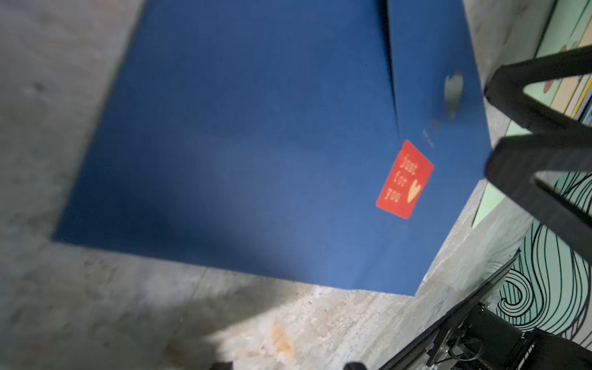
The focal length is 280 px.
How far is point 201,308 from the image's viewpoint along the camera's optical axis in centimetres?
8.0

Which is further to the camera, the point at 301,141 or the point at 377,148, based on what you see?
the point at 377,148

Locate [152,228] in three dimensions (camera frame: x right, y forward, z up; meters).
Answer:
(-0.032, 0.062, -0.009)

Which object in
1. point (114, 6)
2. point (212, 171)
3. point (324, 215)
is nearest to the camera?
point (114, 6)

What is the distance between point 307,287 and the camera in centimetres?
11.3

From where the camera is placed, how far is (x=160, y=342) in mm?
74

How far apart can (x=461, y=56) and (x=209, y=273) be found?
0.414ft

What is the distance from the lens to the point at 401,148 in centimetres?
11.7

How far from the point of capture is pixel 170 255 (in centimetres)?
6.7

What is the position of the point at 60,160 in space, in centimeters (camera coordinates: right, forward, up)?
(-4.0, 4.8, 0.4)

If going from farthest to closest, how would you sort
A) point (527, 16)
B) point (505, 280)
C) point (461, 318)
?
point (505, 280)
point (461, 318)
point (527, 16)

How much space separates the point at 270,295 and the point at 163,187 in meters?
0.056

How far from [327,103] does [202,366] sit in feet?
0.286

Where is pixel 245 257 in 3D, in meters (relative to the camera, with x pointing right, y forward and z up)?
(-0.015, 0.084, -0.021)

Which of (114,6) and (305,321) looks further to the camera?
(305,321)

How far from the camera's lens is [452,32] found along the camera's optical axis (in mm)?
112

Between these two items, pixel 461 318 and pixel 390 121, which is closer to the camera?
pixel 390 121

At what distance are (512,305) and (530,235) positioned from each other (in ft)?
0.509

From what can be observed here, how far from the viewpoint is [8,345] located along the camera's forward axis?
5.0 cm

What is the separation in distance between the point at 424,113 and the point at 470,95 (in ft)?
0.141

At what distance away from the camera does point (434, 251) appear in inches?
8.16

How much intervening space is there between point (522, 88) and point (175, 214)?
17.7 cm

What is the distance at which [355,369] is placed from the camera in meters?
0.083
